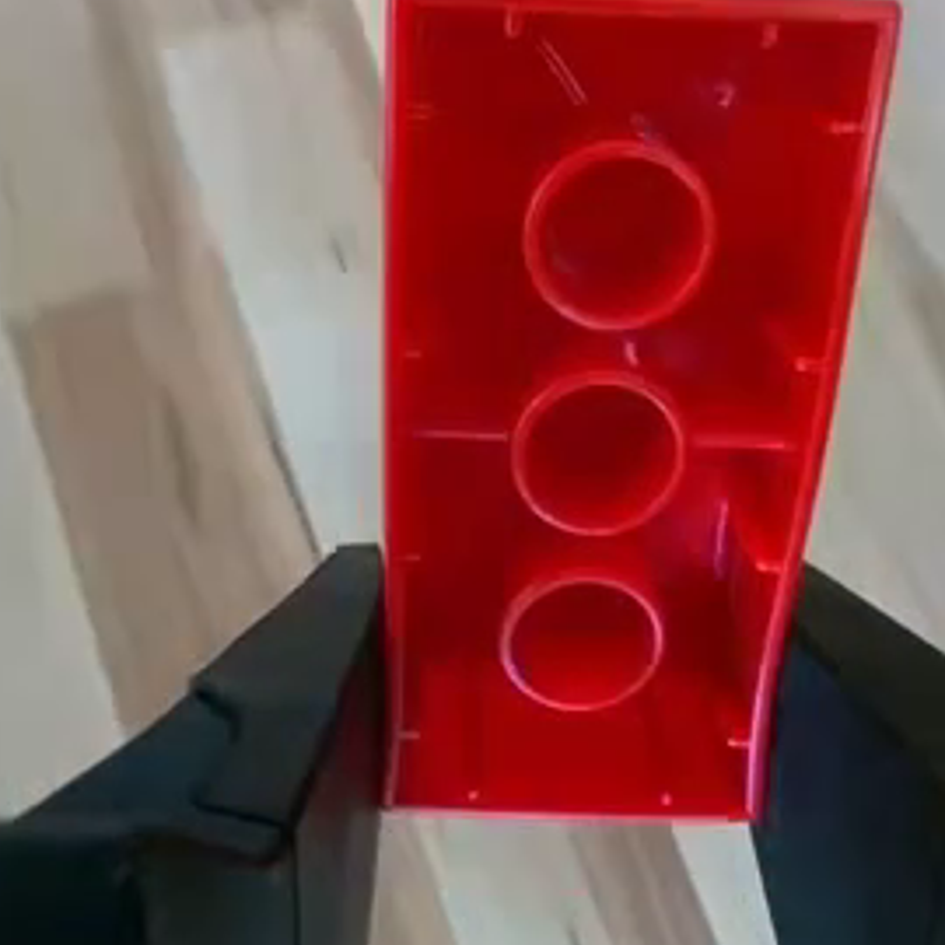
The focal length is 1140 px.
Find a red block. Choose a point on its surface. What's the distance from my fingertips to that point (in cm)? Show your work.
Where the fingertips would meet: at (561, 608), depth ≈ 11.0 cm
Red block: at (631, 124), depth ≈ 7.7 cm
Ahead = object depth − fingertip depth = 7.7 − 11.0 = -3.3 cm
Right of the fingertips ≈ 0.2 cm
Down from the fingertips ≈ -3.8 cm
Straight-line distance = √(ahead² + right² + down²) = √((-3.3)² + 0.2² + (-3.8)²) = 5.0 cm
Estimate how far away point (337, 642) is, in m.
0.082
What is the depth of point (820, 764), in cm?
7.8
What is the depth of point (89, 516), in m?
0.215
